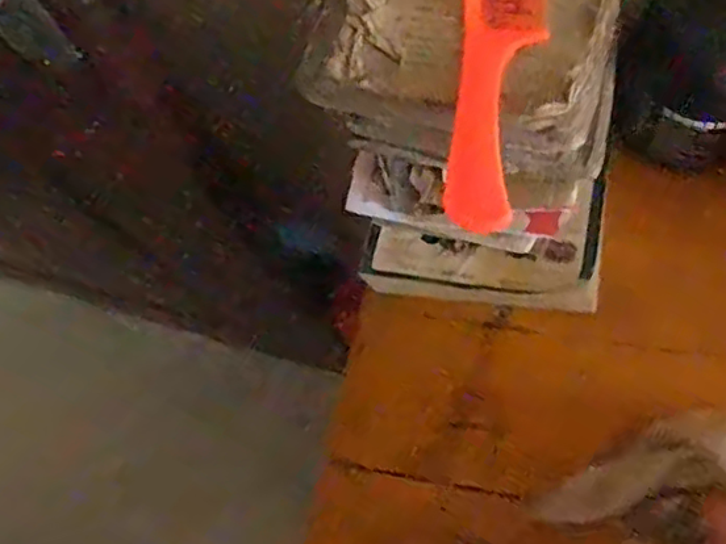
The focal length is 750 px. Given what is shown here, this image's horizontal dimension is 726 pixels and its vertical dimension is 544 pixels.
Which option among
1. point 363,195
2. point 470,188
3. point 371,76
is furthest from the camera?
point 363,195

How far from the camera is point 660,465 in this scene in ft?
1.572

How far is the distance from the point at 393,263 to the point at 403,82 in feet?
0.581

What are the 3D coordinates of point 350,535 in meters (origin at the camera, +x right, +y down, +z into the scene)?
(-0.006, 0.178, 0.524)

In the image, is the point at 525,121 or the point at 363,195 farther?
the point at 363,195

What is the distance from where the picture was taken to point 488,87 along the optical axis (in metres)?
0.373

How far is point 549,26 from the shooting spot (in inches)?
15.06

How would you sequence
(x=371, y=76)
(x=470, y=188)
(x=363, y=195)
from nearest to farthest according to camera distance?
1. (x=470, y=188)
2. (x=371, y=76)
3. (x=363, y=195)

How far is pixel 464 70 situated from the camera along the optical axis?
38.0 cm

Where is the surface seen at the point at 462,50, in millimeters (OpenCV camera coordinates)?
(53, -117, 388)

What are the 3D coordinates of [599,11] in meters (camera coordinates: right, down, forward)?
(0.127, -0.141, 0.383)

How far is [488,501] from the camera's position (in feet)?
1.695

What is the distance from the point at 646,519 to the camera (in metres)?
0.469

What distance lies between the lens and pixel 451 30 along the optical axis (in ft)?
1.304

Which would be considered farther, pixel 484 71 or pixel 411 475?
pixel 411 475

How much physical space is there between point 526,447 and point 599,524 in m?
0.070

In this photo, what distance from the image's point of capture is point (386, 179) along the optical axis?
488 mm

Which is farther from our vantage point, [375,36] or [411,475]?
[411,475]

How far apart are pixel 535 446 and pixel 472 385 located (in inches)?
2.43

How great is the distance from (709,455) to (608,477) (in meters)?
0.069

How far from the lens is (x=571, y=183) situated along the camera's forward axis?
0.464m

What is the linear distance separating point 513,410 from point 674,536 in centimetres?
13.5

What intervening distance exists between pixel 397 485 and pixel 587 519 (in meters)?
0.133
